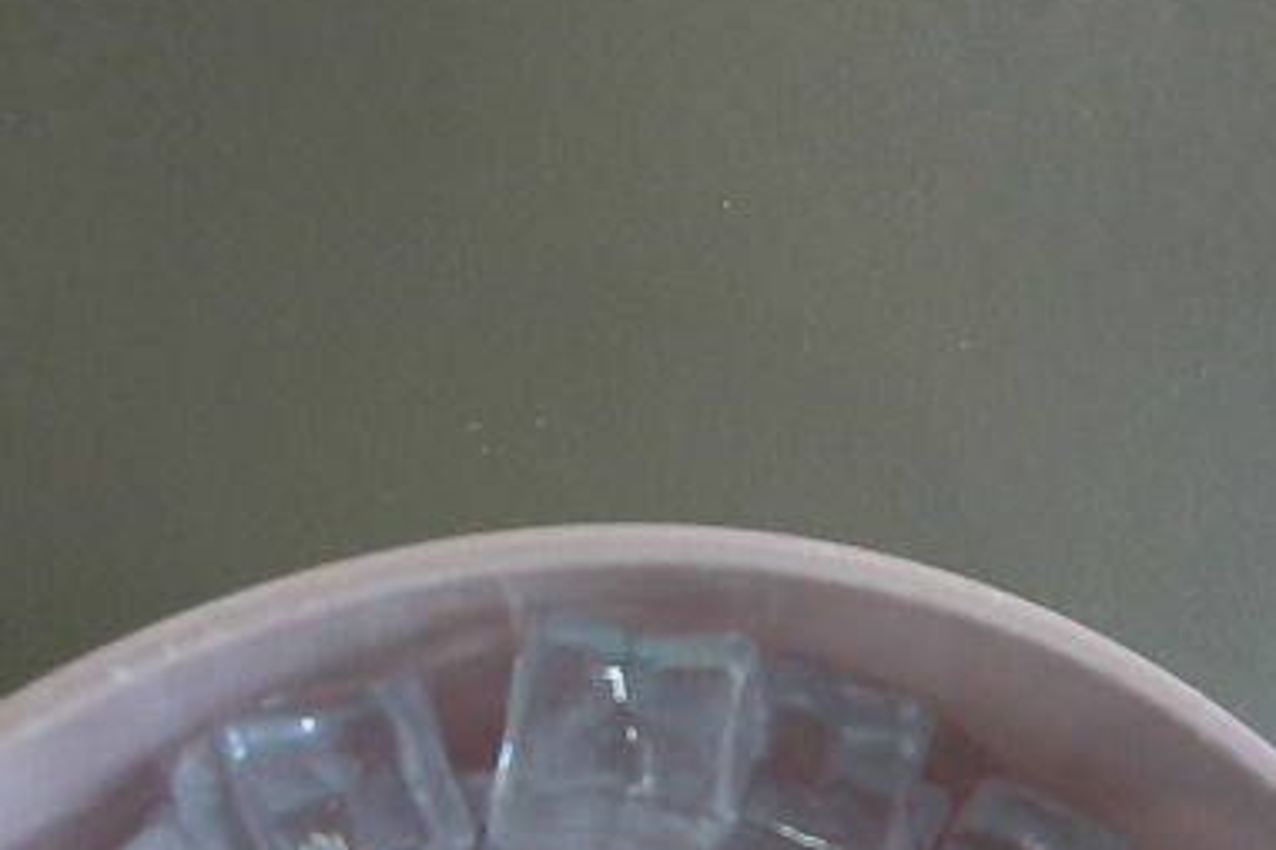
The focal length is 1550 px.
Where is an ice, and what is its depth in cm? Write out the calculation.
Position in the image: (634, 727)
Opposite edges: (508, 729), (747, 763)
Apparent size = √((747 - 508)² + (763 - 729)²) = 241 px
Real size ≈ 2.6 cm
Distance from the camera = focal length · real size / apparent size = 1550 · 2.6 / 241 = 16.7 cm
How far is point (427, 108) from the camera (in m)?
0.240
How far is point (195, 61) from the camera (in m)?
0.233
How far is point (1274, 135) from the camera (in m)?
0.274
